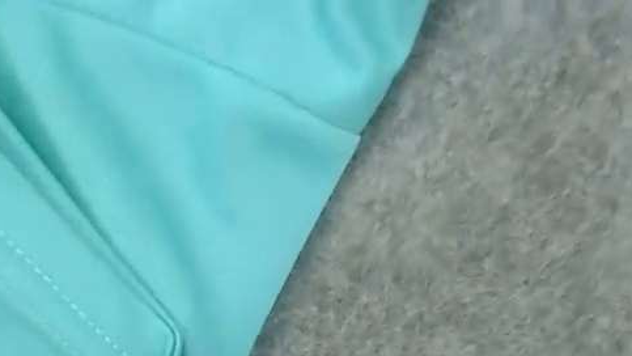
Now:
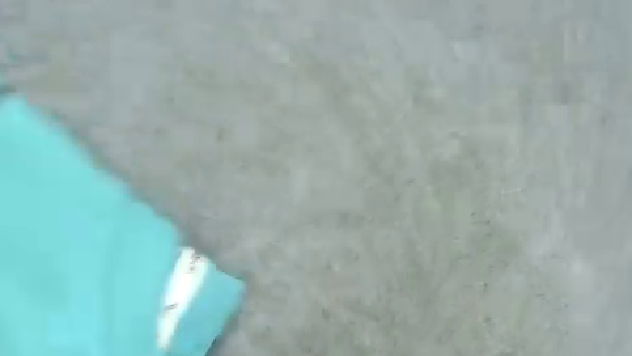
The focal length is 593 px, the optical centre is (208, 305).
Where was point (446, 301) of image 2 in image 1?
out of view
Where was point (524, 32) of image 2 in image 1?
out of view
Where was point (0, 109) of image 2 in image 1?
out of view
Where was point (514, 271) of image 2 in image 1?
out of view
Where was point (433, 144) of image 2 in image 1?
out of view
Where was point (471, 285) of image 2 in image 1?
out of view
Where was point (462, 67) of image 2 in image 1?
out of view
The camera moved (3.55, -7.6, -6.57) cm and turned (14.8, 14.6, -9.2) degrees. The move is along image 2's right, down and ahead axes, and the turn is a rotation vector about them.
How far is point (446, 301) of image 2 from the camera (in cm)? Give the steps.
Same point in image 1: out of view, so can't triangulate
Depth ≈ 26.2 cm
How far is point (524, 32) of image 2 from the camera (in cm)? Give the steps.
Same point in image 1: out of view, so can't triangulate
Depth ≈ 25.8 cm
